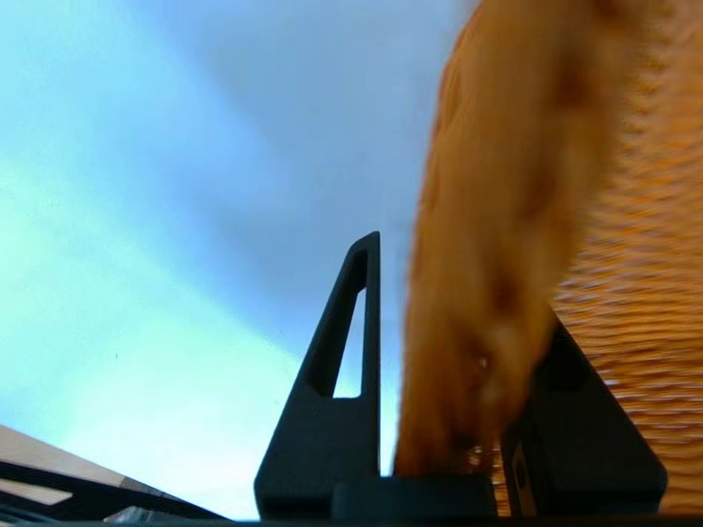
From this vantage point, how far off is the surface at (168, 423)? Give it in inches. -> 9.6
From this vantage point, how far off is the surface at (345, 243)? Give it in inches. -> 7.5
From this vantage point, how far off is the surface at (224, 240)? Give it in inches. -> 7.4
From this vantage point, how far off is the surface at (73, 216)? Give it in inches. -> 7.0
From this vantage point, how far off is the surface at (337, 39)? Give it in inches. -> 5.9
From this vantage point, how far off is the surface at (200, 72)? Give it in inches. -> 6.0
